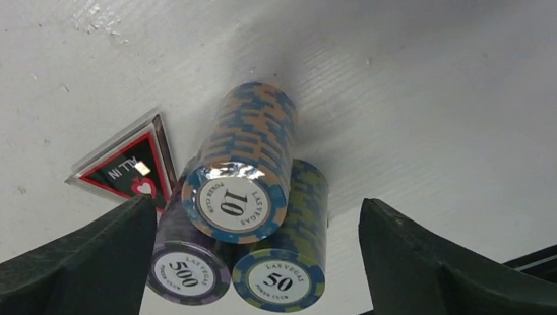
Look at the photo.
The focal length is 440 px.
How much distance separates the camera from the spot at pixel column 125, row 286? 4.5 in
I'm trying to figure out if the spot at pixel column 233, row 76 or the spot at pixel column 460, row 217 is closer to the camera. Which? The spot at pixel column 233, row 76
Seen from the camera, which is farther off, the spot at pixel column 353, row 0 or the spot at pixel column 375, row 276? The spot at pixel column 353, row 0
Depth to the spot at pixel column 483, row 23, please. 7.3 in
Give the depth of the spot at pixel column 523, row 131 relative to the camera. 8.3 in
